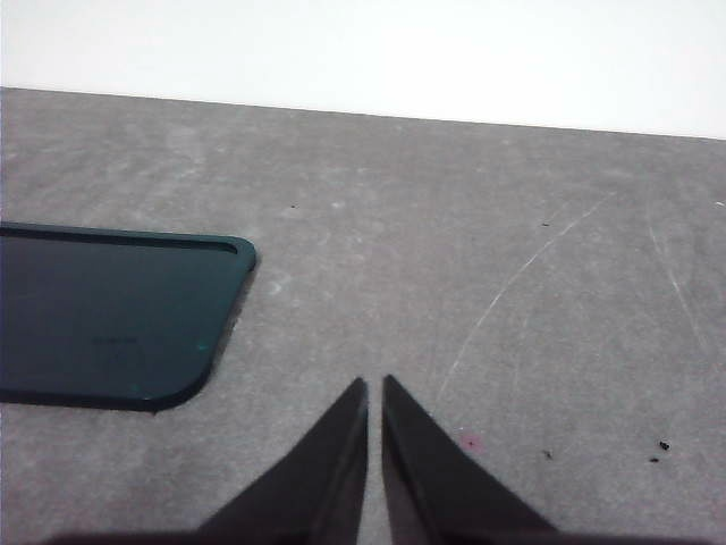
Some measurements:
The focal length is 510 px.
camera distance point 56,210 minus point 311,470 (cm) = 33.8
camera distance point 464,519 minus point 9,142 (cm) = -46.4
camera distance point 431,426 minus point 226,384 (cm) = -17.9
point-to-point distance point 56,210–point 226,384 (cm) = 25.5
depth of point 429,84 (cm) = 66.2
